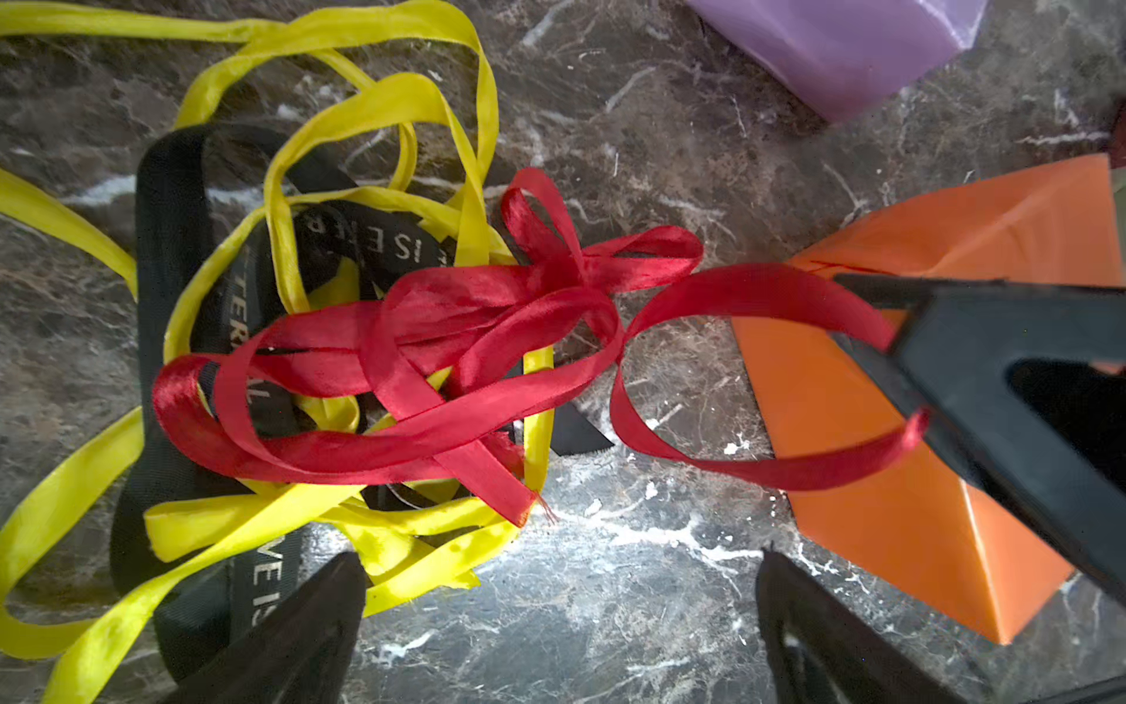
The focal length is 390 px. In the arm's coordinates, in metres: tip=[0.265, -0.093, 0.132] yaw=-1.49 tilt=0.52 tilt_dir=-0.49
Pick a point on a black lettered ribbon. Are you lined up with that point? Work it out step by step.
Black lettered ribbon: pixel (173, 201)
Where the gripper would land: (495, 450)
Error right in the picture: about -0.126 m
Error up in the picture: about 0.105 m
Picture right, in the arm's axes = (cos(yaw), sin(yaw)) = (cos(-1.49), sin(-1.49)) = (0.081, -0.997)
Picture up, in the arm's axes = (-sin(yaw), cos(yaw)) = (0.997, 0.081)
Move = error right * picture right + error up * picture up = -0.126 * (0.081, -0.997) + 0.105 * (0.997, 0.081) = (0.094, 0.134) m
Target = tip + move = (0.265, -0.093) + (0.094, 0.134) = (0.359, 0.041) m
Distance to move = sqrt(0.094^2 + 0.134^2) = 0.164 m
Lined up (within 0.02 m)? 0.164 >= 0.02, so no
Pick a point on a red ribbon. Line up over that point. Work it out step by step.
Red ribbon: pixel (426, 342)
Where the gripper would land: (495, 450)
Error right in the picture: about -0.032 m
Error up in the picture: about 0.052 m
Picture right, in the arm's axes = (cos(yaw), sin(yaw)) = (cos(-1.49), sin(-1.49)) = (0.081, -0.997)
Picture up, in the arm's axes = (-sin(yaw), cos(yaw)) = (0.997, 0.081)
Move = error right * picture right + error up * picture up = -0.032 * (0.081, -0.997) + 0.052 * (0.997, 0.081) = (0.049, 0.036) m
Target = tip + move = (0.265, -0.093) + (0.049, 0.036) = (0.314, -0.057) m
Distance to move = sqrt(0.049^2 + 0.036^2) = 0.061 m
Already lined up (within 0.02 m)? 0.061 >= 0.02, so no
